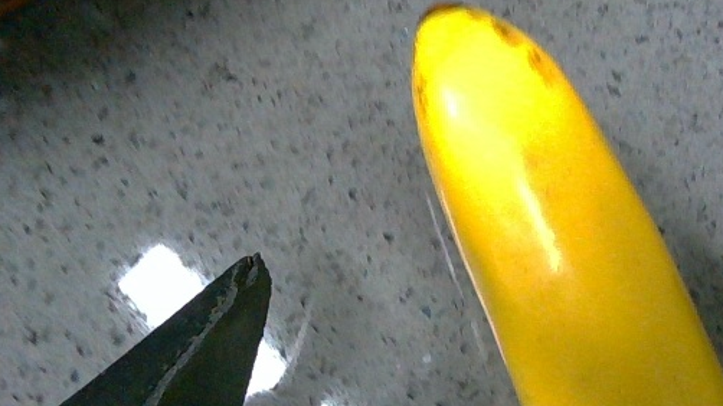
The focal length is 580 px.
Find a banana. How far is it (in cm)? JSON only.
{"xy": [624, 393], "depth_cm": 8.7}
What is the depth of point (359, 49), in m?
0.15
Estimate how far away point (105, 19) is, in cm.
14.9
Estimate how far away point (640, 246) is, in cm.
9.6
